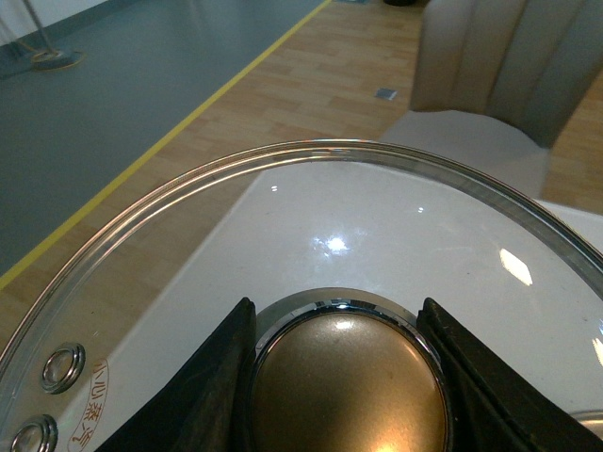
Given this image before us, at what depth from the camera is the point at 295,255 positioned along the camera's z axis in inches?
7.36

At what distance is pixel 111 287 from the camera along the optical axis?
0.157 m

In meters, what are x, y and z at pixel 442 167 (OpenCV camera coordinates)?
(0.068, -0.031, 0.179)

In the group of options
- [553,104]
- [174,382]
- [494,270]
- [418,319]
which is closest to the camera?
[174,382]

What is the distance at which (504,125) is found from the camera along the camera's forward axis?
1.195 metres

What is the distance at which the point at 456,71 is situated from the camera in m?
1.175

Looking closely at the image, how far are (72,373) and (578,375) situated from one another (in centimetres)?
19.3

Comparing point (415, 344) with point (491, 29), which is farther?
point (491, 29)

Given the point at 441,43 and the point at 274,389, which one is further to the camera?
the point at 441,43

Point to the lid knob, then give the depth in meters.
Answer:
(349, 419), 0.073 meters

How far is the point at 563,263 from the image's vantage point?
0.156 m

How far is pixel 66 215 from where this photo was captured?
1.610 meters

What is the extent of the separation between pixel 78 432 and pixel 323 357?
11.2cm

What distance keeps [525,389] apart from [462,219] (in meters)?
0.117

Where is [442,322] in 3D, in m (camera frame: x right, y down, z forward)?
(0.032, 0.021, 0.086)

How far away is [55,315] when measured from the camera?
0.140 meters

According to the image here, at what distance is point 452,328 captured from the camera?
0.084m
